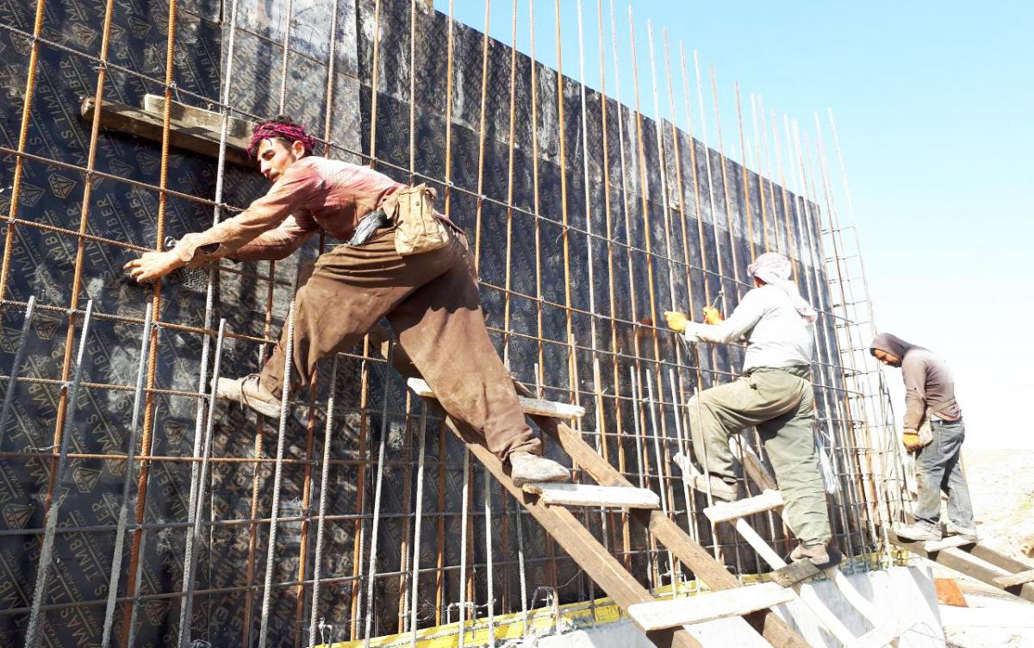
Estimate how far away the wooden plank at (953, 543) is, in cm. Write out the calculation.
Endpoints: (923, 547), (976, 537)
Actual size ≈ 37.4 cm
Apparent size = √((976 − 923)² + (547 − 537)²) = 54 px
Focal length ≈ 750 px
Distance from the camera = focal length × actual size ÷ apparent size = 750 × 37.4 ÷ 54 = 519.4 cm
